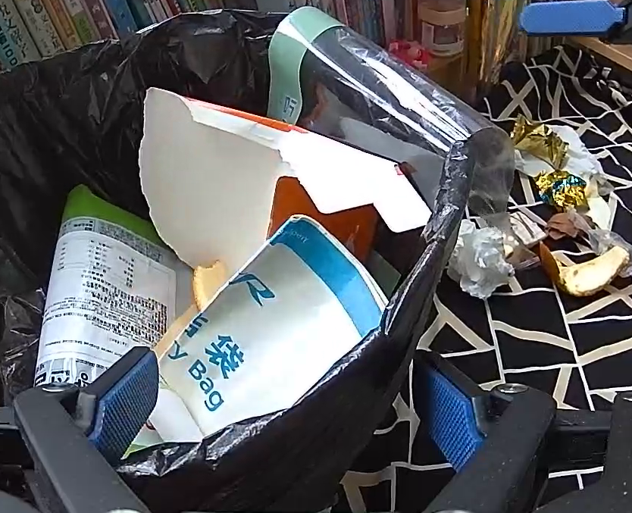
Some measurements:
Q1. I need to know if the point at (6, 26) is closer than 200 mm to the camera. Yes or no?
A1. No

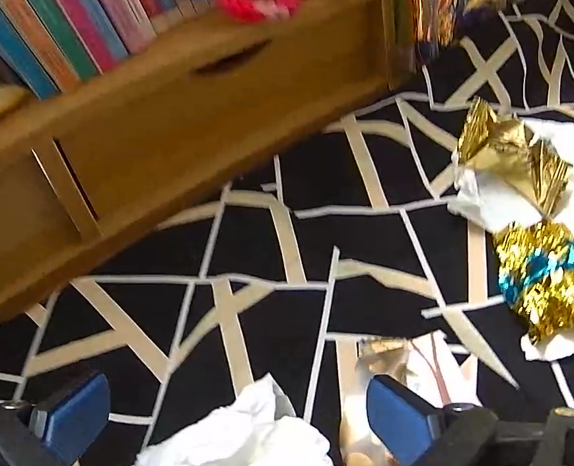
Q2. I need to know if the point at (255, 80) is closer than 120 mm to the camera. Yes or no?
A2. No

